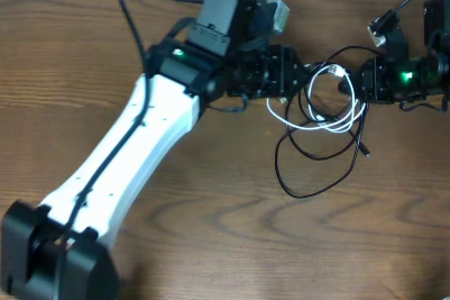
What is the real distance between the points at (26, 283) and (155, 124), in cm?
18.3
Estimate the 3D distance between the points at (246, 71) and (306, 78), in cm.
12.9
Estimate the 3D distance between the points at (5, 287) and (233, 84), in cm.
33.6
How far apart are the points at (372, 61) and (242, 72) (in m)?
0.22
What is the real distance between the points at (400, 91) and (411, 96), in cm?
1.7
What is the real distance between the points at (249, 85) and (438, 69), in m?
0.23
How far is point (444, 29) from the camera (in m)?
0.67
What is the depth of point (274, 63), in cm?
65.8
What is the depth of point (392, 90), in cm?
74.8
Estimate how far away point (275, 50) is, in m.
0.66
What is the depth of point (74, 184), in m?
0.45
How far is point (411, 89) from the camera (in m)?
0.72
